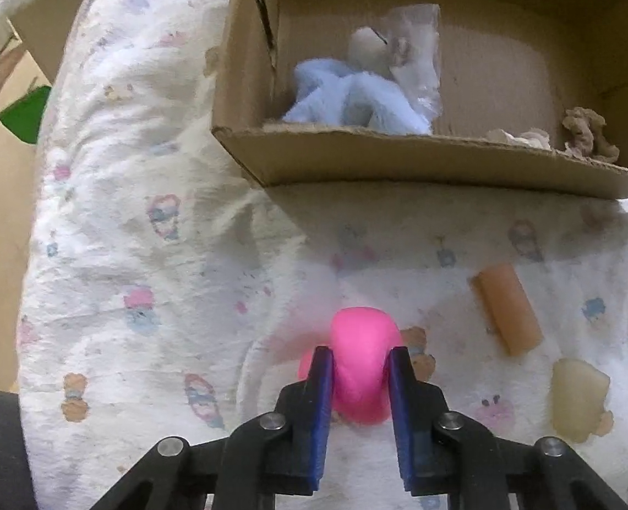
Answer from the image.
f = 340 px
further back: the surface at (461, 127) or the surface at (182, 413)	The surface at (461, 127).
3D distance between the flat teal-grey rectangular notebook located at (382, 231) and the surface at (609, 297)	Flat teal-grey rectangular notebook not visible.
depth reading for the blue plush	13.2 centimetres.
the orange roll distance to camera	15.7 centimetres.
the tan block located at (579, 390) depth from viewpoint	12.7 centimetres.
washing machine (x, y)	Washing machine not visible.
